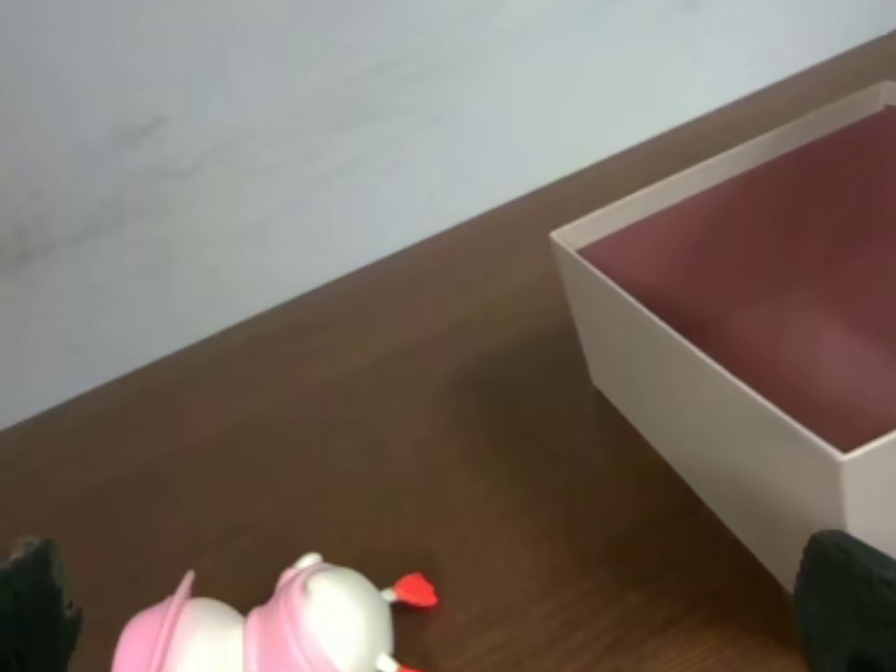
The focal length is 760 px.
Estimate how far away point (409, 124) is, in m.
0.607
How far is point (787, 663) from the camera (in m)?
0.247
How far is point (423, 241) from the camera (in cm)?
64.7
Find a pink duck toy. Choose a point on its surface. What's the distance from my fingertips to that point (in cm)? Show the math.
Where the fingertips would meet: at (434, 576), depth ≈ 9.5 cm
Pink duck toy: at (295, 659), depth ≈ 26.9 cm
Ahead = object depth − fingertip depth = 26.9 − 9.5 = 17.4 cm
Right of the fingertips ≈ -5.2 cm
Down from the fingertips ≈ 9.2 cm
Straight-line distance = √(ahead² + right² + down²) = √(17.4² + (-5.2)² + 9.2²) = 20.4 cm
